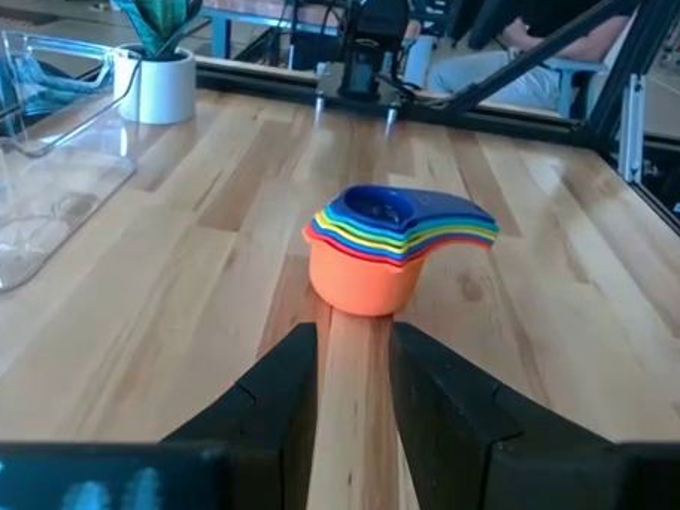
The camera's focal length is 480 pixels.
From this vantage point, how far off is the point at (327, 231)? 31.7 centimetres
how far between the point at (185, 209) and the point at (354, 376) 23.0 centimetres
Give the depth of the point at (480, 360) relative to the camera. 32.9 centimetres
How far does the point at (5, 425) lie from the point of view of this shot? 23.3 centimetres
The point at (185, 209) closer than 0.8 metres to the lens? Yes
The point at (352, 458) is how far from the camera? 25.1 centimetres
